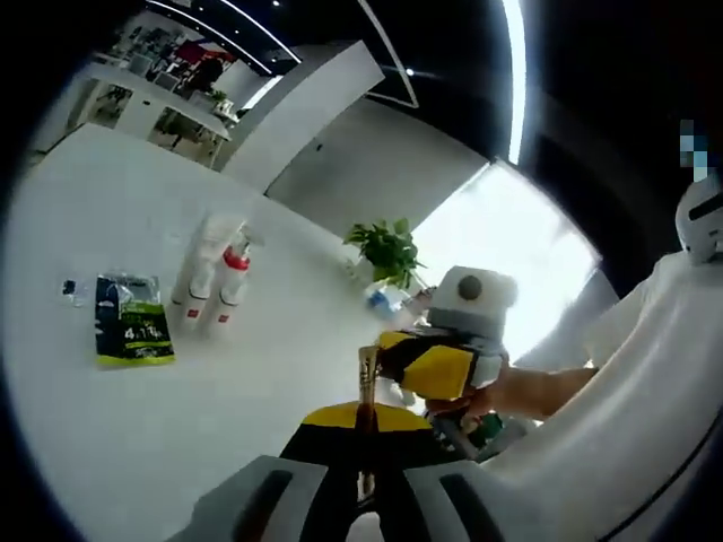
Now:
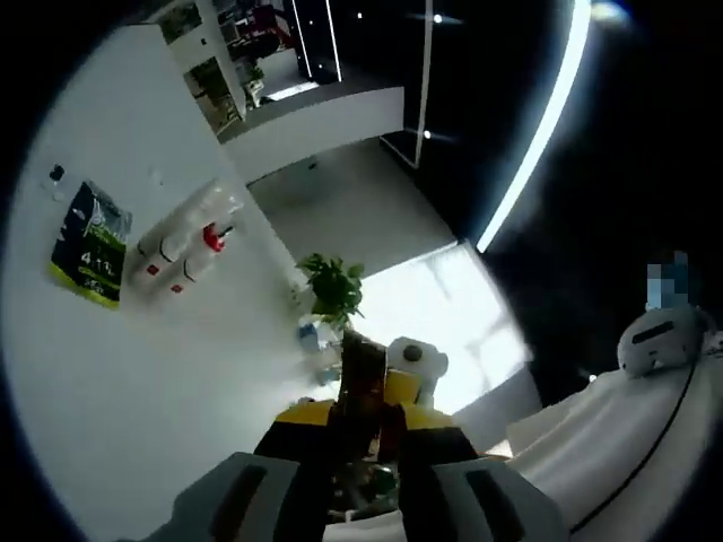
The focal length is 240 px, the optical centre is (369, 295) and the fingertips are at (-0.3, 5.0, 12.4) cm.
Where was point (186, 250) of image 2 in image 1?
[215, 281]
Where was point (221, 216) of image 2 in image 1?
[233, 237]
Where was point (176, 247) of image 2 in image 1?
[203, 285]
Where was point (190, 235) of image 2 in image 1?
[212, 268]
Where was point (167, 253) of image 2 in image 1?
[197, 293]
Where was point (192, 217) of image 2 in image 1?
[203, 252]
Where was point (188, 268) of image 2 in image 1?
[224, 296]
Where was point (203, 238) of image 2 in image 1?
[227, 264]
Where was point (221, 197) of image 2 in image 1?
[224, 222]
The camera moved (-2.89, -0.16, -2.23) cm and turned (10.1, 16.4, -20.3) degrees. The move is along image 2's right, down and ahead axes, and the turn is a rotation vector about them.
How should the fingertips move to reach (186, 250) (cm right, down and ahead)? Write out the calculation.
In image 1: (215, 281)
Lens distortion: too large to triangulate
Depth by eye ≈ 22.9 cm
Right of the camera ≈ -22.6 cm
Down from the camera ≈ -5.7 cm
Offset = (right, down, depth) - fingertips = (-22.6, -5.7, 22.9) - (-0.3, 5.0, 12.4) = (-22.3, -10.7, 10.5) cm
Between the fingers? no
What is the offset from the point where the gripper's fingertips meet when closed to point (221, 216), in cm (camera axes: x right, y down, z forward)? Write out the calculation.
In image 1: (233, 237)
Lens distortion: too large to triangulate
Depth by eye ≈ 23.9 cm
Right of the camera ≈ -17.9 cm
Down from the camera ≈ -9.7 cm
Offset = (right, down, depth) - fingertips = (-17.9, -9.7, 23.9) - (-0.3, 5.0, 12.4) = (-17.6, -14.7, 11.5) cm
Between the fingers? no
